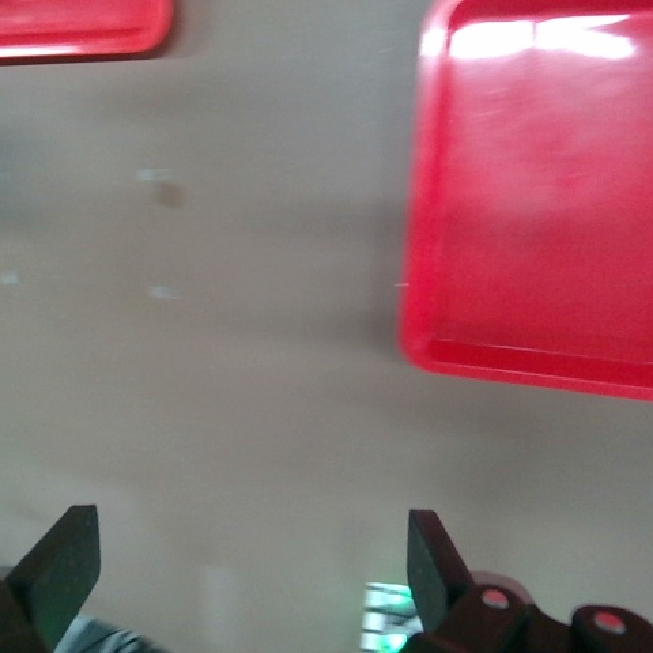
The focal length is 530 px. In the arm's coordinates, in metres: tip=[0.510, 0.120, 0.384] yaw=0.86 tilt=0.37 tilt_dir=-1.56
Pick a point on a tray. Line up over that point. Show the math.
Tray: pixel (566, 265)
Where the gripper would land: (388, 255)
Offset right in the picture: about 0.160 m
Offset up in the picture: about 0.000 m
Picture right, in the arm's axes = (cos(yaw), sin(yaw)) = (cos(0.86), sin(0.86)) = (0.652, 0.758)
Picture up, in the arm's axes = (-sin(yaw), cos(yaw)) = (-0.758, 0.652)
Move = offset right * picture right + offset up * picture up = 0.160 * (0.652, 0.758) + 0.000 * (-0.758, 0.652) = (0.104, 0.121) m
New position = tip + move = (0.510, 0.120) + (0.104, 0.121) = (0.614, 0.241) m
Length of the move = sqrt(0.104^2 + 0.121^2) = 0.160 m
Already lined up (within 0.02 m)? 0.160 >= 0.02, so no
